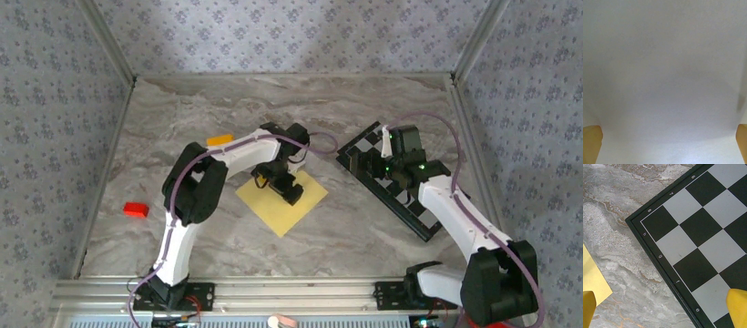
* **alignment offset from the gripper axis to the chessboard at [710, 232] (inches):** 2.6 to the right, 0.6 up
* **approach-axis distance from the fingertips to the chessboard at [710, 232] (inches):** 3.7
